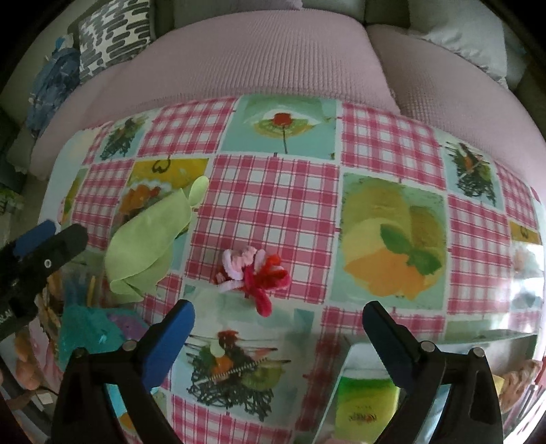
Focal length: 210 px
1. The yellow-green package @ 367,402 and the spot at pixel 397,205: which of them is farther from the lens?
The spot at pixel 397,205 sits farther back.
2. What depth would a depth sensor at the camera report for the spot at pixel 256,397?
Looks like 5.7 inches.
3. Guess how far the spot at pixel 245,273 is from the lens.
That's 5.9 inches.
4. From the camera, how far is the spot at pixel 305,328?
6.1 inches or so.
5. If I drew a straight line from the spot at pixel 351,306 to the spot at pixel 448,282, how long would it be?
About 4.0 inches, straight-line.
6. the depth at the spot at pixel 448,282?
It's roughly 5.7 inches from the lens.
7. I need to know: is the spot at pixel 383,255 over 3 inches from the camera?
yes
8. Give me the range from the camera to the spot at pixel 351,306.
Its depth is about 6.1 inches.
